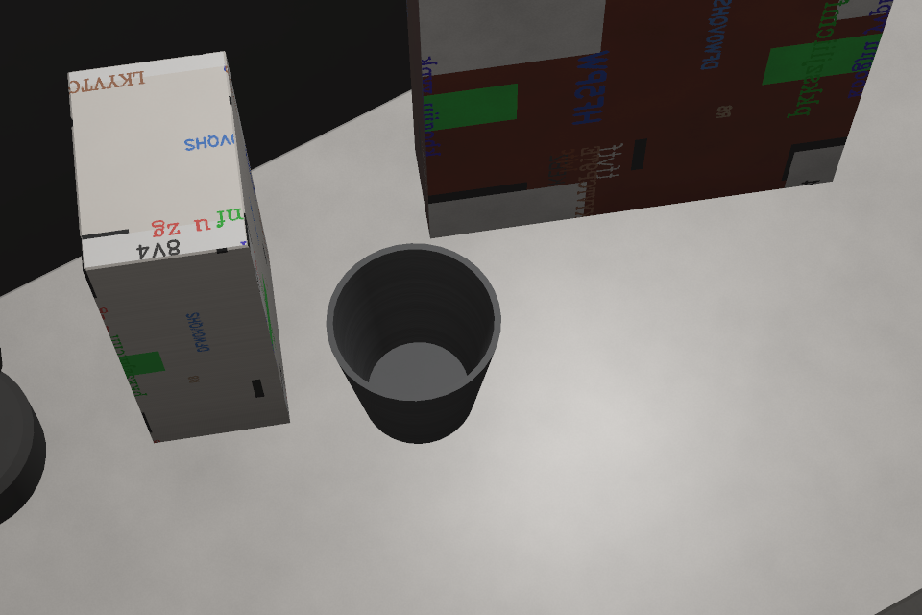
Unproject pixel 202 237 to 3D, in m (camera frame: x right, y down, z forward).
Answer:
(-0.100, -0.027, 0.719)

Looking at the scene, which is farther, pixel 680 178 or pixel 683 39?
pixel 680 178

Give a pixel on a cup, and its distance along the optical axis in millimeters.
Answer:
(414,338), 886 millimeters

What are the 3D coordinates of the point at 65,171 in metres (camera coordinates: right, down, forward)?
(-0.214, -0.074, 1.006)

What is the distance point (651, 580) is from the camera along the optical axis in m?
0.839

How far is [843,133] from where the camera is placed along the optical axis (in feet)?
2.914

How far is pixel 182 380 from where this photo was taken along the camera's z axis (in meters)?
0.814

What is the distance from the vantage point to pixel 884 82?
3.140 ft

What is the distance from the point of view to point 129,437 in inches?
34.35

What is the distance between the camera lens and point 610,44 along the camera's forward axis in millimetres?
789

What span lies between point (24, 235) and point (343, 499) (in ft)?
0.947

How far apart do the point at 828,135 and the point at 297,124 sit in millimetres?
342

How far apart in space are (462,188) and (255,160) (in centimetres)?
25.6

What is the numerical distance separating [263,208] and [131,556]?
7.45 inches

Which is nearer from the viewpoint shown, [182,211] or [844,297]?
[182,211]

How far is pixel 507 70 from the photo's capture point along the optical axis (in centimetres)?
79.5

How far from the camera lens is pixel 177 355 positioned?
791 mm

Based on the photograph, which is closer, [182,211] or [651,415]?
[182,211]
